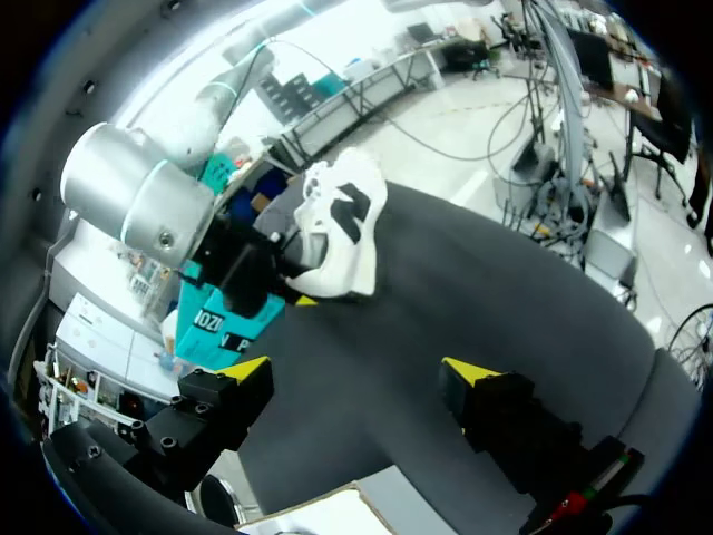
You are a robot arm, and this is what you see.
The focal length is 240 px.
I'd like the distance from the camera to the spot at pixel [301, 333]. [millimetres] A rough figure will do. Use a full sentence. The z-distance from the camera to the spot at pixel [301, 333] is 455 millimeters.
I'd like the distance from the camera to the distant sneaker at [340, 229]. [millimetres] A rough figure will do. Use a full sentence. The z-distance from the camera to the distant sneaker at [340, 229] is 318 millimeters.
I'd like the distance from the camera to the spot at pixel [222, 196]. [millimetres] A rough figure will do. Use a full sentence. The z-distance from the camera to the spot at pixel [222, 196] is 2157 millimeters.
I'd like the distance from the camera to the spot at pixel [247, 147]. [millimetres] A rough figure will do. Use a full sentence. The z-distance from the camera to the spot at pixel [247, 147] is 2482 millimeters.
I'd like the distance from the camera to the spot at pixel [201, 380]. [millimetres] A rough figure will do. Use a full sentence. The z-distance from the camera to the spot at pixel [201, 380] is 64 millimeters.
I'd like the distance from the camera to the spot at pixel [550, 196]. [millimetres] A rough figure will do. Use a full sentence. The z-distance from the camera to the spot at pixel [550, 196] is 843 millimeters.
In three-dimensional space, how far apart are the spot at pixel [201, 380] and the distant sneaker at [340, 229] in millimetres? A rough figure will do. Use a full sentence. Between the spot at pixel [201, 380] and the distant sneaker at [340, 229], the distance is 274 millimeters.
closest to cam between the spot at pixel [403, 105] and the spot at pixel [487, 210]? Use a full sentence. Between the spot at pixel [403, 105] and the spot at pixel [487, 210], the one closer to the camera is the spot at pixel [487, 210].
